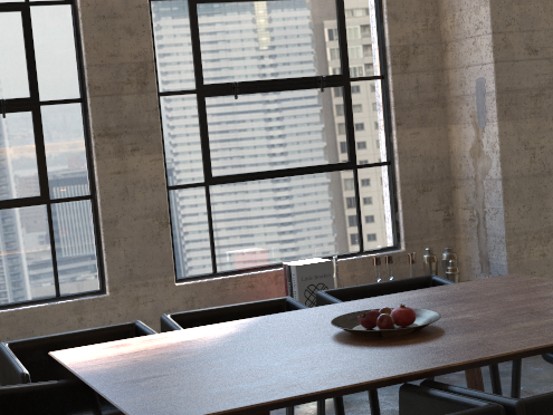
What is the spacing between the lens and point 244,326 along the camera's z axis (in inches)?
170

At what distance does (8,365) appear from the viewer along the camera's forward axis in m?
4.25

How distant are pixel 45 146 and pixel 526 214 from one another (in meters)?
3.34

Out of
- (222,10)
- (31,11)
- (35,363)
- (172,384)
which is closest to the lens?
(172,384)

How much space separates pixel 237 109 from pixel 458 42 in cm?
170

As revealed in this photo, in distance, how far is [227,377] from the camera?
3451 millimetres

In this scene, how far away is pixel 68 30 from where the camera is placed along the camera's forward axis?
6231 millimetres

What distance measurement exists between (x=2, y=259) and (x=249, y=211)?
172 centimetres

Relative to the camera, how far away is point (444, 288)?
486 cm

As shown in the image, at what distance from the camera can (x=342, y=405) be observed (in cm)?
462

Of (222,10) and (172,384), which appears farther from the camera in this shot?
(222,10)

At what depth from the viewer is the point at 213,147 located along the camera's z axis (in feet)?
22.0

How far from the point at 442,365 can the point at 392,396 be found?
7.97ft

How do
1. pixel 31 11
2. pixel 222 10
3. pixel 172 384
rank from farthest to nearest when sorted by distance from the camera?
pixel 222 10 → pixel 31 11 → pixel 172 384

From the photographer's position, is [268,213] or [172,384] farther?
[268,213]

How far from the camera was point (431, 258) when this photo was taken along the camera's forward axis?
686cm

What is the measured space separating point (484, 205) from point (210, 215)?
1967 mm

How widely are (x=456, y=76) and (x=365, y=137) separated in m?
0.79

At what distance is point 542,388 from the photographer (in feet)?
18.7

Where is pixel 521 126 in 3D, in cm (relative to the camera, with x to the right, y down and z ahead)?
(168, -56, 699)

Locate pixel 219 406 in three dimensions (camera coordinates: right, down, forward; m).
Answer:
(-0.18, 0.62, 3.10)

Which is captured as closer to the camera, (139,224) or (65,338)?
(65,338)

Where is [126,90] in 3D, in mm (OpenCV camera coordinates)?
(-966, -753, 6340)
